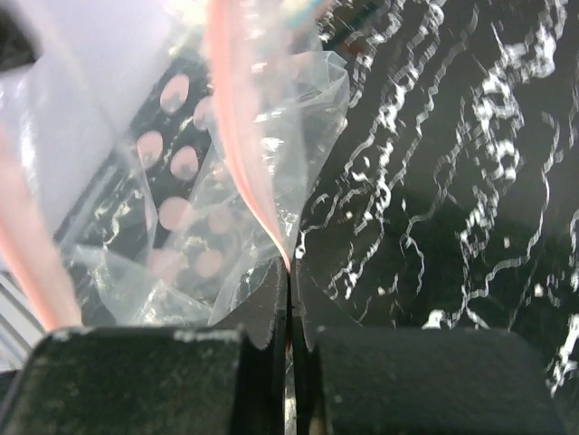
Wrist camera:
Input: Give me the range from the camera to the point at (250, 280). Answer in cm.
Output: The estimated depth of the point at (250, 280) from the camera is 41.3 cm.
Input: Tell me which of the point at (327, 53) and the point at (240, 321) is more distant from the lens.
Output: Between the point at (327, 53) and the point at (240, 321), the one lying at greater depth is the point at (327, 53).
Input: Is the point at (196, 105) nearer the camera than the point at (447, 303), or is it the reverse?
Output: Of the two, the point at (196, 105) and the point at (447, 303), the one nearest the camera is the point at (447, 303).
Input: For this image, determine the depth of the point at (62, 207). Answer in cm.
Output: The camera is separated from the point at (62, 207) by 56.0 cm.
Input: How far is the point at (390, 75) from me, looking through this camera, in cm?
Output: The depth of the point at (390, 75) is 44.4 cm.
